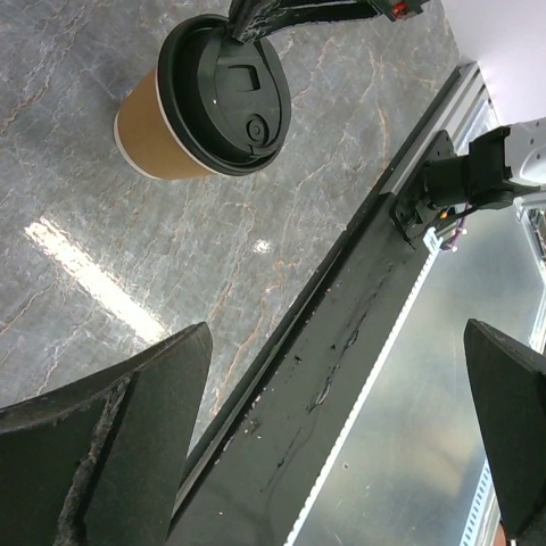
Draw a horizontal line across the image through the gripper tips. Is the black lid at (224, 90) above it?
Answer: yes
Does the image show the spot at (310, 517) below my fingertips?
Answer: yes
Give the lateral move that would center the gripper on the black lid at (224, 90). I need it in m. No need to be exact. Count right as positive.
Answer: -0.06
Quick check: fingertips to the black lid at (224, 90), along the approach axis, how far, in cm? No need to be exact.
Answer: 16
